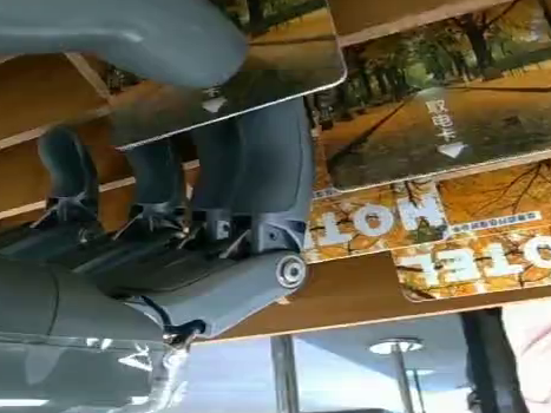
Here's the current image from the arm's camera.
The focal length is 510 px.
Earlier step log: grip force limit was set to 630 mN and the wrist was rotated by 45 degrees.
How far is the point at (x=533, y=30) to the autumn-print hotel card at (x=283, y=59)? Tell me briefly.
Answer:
Straight line: 81mm.
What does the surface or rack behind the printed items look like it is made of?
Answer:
Brown wood
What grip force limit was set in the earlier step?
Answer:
630 mN
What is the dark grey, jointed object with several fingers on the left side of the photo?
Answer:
It is a robotic hand.
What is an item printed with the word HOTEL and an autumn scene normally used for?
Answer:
It is normally used as a hotel key card for opening a guest room door.
